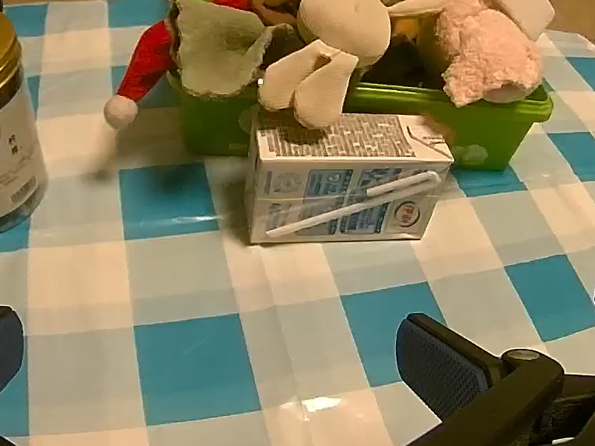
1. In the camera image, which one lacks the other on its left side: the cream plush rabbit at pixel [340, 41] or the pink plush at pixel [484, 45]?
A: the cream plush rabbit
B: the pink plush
A: the cream plush rabbit
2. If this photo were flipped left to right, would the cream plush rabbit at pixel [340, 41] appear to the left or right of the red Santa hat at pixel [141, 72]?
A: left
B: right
A: left
